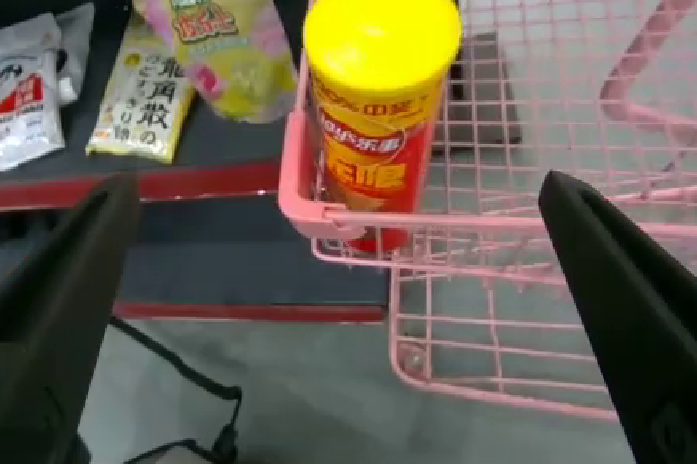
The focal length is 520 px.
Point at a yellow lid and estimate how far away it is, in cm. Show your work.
Location: (381, 32)
Endpoints: (303, 32), (460, 32)
Size in pixels = 460 - 303 = 157 px
True size ≈ 6.6 cm
Depth = focal length × true size / size in pixels = 520 × 6.6 / 157 = 21.9 cm
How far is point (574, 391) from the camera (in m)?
0.827
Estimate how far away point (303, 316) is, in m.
0.959
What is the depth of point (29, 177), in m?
0.699
